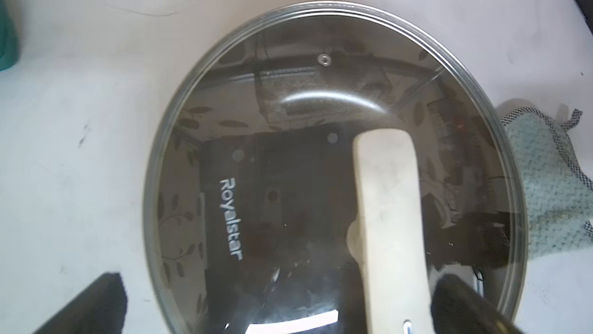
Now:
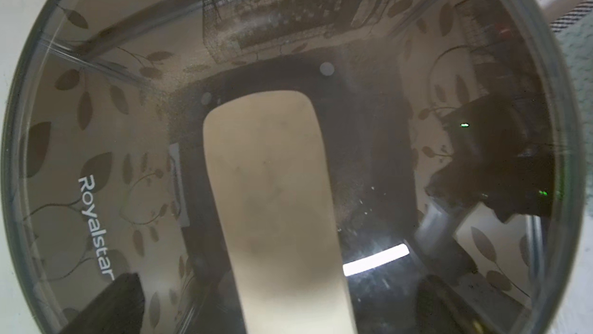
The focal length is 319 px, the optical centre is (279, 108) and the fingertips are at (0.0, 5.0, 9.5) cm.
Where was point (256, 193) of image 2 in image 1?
[386, 182]
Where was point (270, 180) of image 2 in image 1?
[393, 174]
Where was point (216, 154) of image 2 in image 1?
[365, 157]
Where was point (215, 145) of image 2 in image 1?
[365, 150]
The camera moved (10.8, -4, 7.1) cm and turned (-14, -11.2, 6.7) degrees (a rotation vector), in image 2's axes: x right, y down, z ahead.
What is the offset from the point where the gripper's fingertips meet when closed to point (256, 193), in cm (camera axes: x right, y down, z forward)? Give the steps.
Same point in image 1: (386, 182)
Lens distortion: small
With the camera's turn undone = (386, 182) rotated by (14, 11.2, -6.7) degrees = (462, 88)
Disparity in x = 462 - 256 = 206 px
Pixels from centre = 462 - 279 = 183 px
Depth = (focal length * move right - pixels from centre * move ahead) / disparity = (319 * 10.8 - 183 * 7.1) / 206 = (3445.2 - 1299.3) / 206 = 2145.9 / 206 = 10.4 cm
Right of the camera ~ -0.7 cm
Down from the camera ~ 2.6 cm
From the fingertips = (right, down, depth) - fingertips = (-0.7, 2.6, 10.4) - (0.0, 5.0, 9.5) = (-0.7, -2.4, 0.9) cm
Between the fingers? no
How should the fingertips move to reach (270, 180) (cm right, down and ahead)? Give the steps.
Same point in image 1: (393, 174)
Lens distortion: small
With the camera's turn undone = (393, 174) rotated by (14, 11.2, -6.7) degrees = (470, 79)
Disparity in x = 470 - 270 = 200 px
Pixels from centre = 470 - 279 = 191 px
Depth = (focal length * move right - pixels from centre * move ahead) / disparity = (319 * 10.8 - 191 * 7.1) / 200 = (3445.2 - 1356.1) / 200 = 2089.1 / 200 = 10.4 cm
Right of the camera = (x - centre x) * depth / focal length = (270 - 279) * 10.4 / 319 = -0.3 cm
Down from the camera = (y - centre y) * depth / focal length = (180 - 108) * 10.4 / 319 = 2.3 cm
From the fingertips = (right, down, depth) - fingertips = (-0.3, 2.3, 10.4) - (0.0, 5.0, 9.5) = (-0.3, -2.7, 0.9) cm
Between the fingers? no
